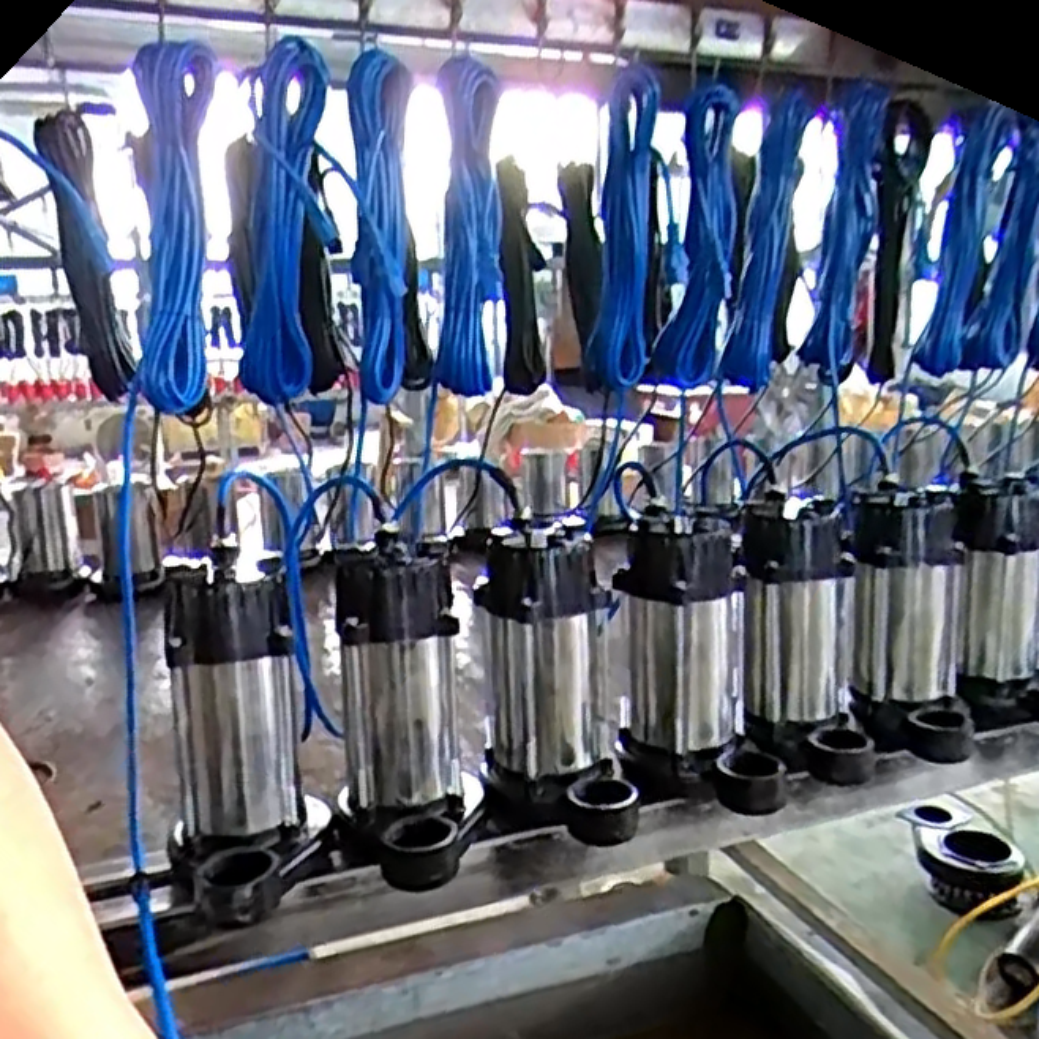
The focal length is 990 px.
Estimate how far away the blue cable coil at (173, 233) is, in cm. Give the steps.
Edges: (173, 42), (173, 416)
Physical size ~ 36.8 cm
Apparent size = 416 - 42 = 374 px
Depth = focal length * physical size / apparent size = 990 * 36.8 / 374 = 97.4 cm
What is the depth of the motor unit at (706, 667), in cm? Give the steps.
Edges: (666, 514), (736, 813)
Physical size ~ 26.4 cm
Apparent size = sqrt((736 - 666)**2 + (813 - 514)**2) = 307 px
Depth = focal length * physical size / apparent size = 990 * 26.4 / 307 = 85.1 cm
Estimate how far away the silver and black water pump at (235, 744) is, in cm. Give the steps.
Edges: (231, 575), (235, 924)
Physical size ~ 25.0 cm
Apparent size = sqrt((235 - 231)**2 + (924 - 575)**2) = 349 px
Depth = focal length * physical size / apparent size = 990 * 25.0 / 349 = 70.9 cm
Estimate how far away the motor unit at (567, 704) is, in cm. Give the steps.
Edges: (543, 525), (587, 843)
Physical size ~ 26.2 cm
Apparent size = sqrt((587 - 543)**2 + (843 - 525)**2) = 321 px
Depth = focal length * physical size / apparent size = 990 * 26.2 / 321 = 80.8 cm
